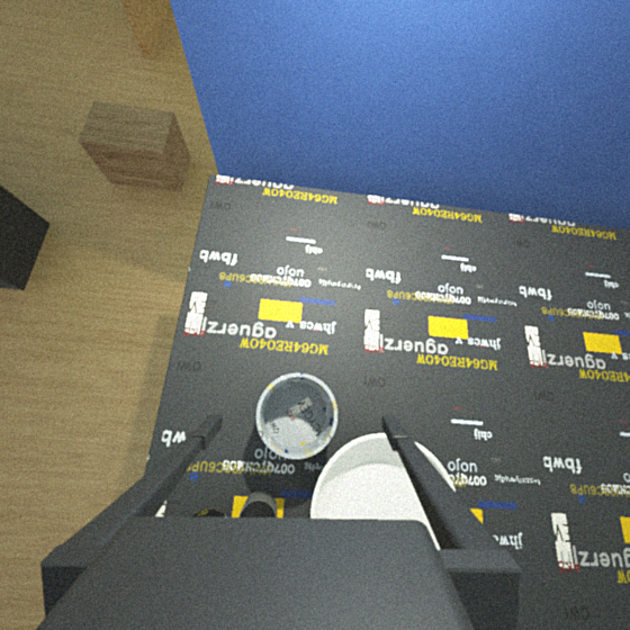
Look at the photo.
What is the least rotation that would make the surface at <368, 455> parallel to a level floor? 34°
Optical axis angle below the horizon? 72°
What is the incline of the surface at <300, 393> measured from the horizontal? 0°
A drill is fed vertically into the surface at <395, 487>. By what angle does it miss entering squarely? 0°
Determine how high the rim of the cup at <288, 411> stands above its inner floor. 5.8 cm
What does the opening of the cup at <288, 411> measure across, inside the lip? 8.1 cm
